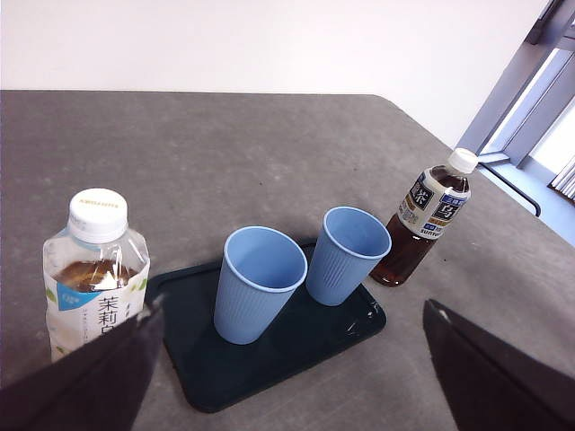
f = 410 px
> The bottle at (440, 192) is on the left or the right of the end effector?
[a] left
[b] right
b
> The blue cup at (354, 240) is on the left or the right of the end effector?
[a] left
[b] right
b
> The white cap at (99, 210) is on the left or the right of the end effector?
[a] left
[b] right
a
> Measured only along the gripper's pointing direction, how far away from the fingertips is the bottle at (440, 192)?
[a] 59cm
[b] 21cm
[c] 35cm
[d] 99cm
c
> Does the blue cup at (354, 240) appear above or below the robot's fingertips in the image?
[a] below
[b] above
b
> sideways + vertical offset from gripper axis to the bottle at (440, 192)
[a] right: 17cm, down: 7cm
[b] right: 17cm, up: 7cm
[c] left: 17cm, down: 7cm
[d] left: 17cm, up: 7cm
a
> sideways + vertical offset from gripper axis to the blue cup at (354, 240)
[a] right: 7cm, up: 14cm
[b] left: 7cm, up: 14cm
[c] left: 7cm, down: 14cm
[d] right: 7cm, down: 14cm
d
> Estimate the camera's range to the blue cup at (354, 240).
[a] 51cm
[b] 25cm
a
